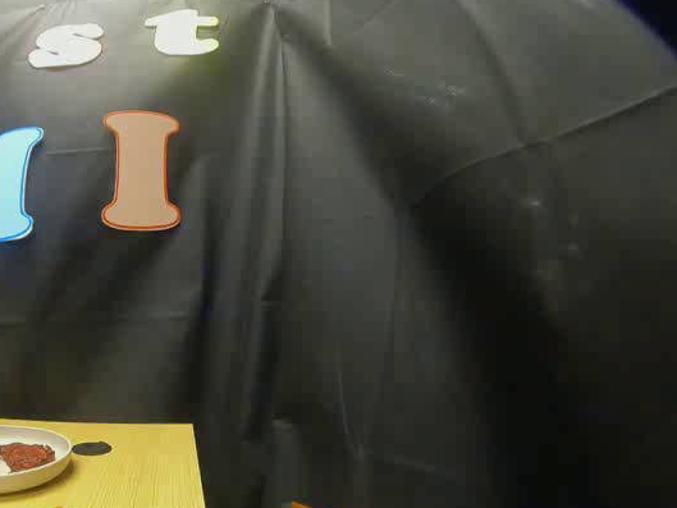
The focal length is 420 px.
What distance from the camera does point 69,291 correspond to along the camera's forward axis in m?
0.55

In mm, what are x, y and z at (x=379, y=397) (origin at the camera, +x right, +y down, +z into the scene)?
(71, 235, 594)

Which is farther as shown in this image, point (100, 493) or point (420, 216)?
point (420, 216)

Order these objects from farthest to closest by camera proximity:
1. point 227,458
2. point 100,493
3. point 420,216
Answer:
point 420,216
point 227,458
point 100,493

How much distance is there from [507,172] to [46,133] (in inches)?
32.46

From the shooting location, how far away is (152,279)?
0.60 m

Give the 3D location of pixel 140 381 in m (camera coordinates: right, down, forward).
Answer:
(-0.287, 0.213, 0.536)

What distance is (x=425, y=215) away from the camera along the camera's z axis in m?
0.71

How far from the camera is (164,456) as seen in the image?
350mm

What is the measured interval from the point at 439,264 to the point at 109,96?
67.8 cm

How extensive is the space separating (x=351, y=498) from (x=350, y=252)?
0.43 meters

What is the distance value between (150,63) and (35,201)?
16.32 inches

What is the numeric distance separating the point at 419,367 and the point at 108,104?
75.0 centimetres

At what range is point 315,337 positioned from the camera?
63.1 centimetres

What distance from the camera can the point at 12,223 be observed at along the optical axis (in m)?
0.54

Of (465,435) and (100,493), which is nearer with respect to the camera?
(100,493)

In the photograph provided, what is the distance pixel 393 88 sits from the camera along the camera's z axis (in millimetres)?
745

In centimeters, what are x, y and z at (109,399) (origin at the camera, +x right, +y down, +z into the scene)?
(-33.0, 24.2, 51.1)

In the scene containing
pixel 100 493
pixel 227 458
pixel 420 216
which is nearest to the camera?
pixel 100 493

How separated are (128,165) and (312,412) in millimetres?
553

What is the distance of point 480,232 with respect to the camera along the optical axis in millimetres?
703

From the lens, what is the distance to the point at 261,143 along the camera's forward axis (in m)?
0.71

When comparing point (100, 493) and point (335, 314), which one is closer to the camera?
point (100, 493)
